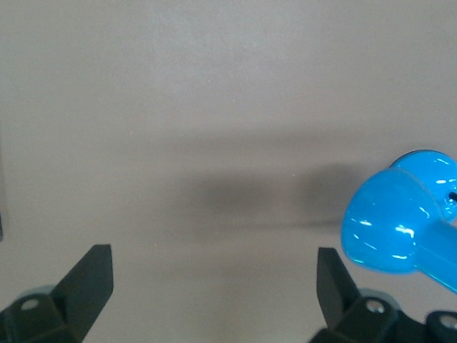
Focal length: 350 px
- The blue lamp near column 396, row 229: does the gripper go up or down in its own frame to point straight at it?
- Down
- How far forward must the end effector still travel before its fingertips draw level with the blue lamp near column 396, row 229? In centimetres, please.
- 15.7 cm
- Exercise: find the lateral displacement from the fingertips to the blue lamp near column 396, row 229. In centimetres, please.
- Right 15.9 cm
